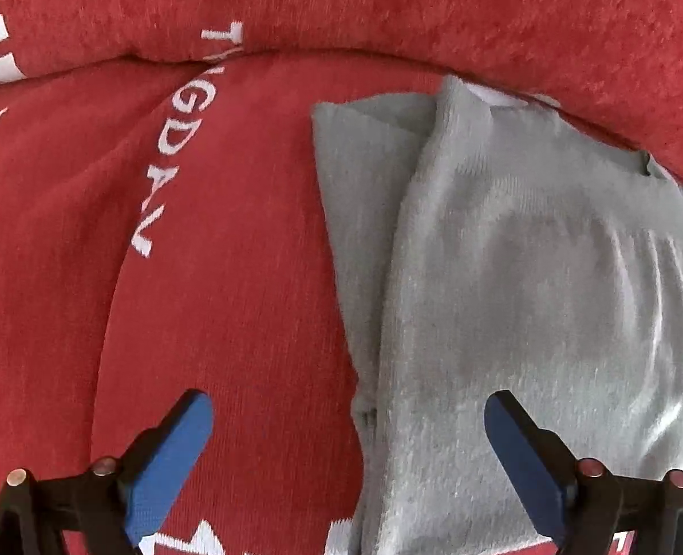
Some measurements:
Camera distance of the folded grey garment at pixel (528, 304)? 16 cm
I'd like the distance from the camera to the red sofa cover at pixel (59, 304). 16 cm
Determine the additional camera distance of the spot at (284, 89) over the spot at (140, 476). 16 cm
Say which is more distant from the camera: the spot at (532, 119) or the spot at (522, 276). the spot at (532, 119)
